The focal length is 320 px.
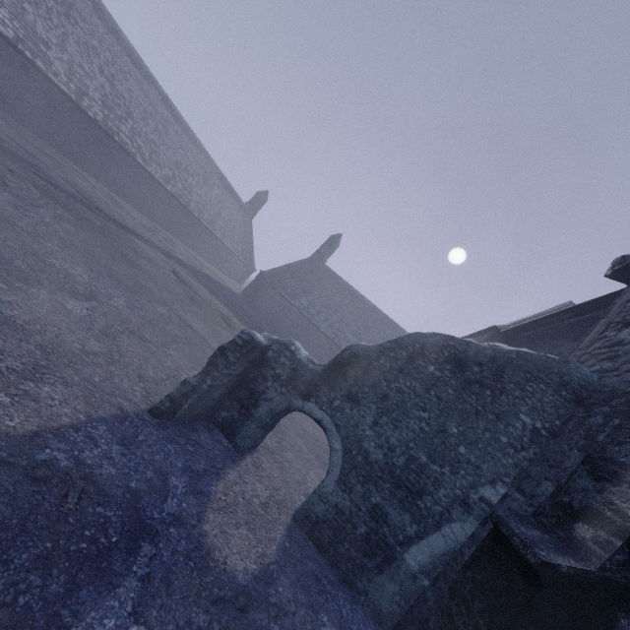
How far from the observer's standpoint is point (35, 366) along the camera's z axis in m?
3.49

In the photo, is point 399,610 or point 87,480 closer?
point 87,480

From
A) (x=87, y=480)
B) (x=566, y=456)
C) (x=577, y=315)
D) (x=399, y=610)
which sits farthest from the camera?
(x=577, y=315)

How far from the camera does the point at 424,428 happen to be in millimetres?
4766

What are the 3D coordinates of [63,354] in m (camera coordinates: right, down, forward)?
(-3.19, 0.51, 4.00)

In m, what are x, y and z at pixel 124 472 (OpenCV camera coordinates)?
(-1.93, 1.60, 3.20)

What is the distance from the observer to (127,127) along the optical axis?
22281mm

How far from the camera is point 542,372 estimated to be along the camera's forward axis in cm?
462

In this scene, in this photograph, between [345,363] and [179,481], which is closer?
[179,481]

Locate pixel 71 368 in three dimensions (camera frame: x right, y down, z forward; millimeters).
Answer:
(-3012, 663, 3895)

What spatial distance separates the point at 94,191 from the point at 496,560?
21129 millimetres

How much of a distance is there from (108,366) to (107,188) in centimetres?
2356

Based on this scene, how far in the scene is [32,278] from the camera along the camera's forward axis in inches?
196

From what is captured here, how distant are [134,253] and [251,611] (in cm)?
1183

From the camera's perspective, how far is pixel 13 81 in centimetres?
1589

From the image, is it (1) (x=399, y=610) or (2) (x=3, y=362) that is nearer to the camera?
(2) (x=3, y=362)

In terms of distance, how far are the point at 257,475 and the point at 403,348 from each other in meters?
3.14

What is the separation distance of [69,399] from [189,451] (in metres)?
1.60

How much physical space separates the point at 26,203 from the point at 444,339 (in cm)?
979

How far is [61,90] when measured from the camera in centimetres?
1731

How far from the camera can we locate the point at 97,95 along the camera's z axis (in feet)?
65.1

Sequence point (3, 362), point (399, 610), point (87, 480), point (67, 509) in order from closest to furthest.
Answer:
point (67, 509), point (87, 480), point (3, 362), point (399, 610)

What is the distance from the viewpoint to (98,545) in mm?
2449
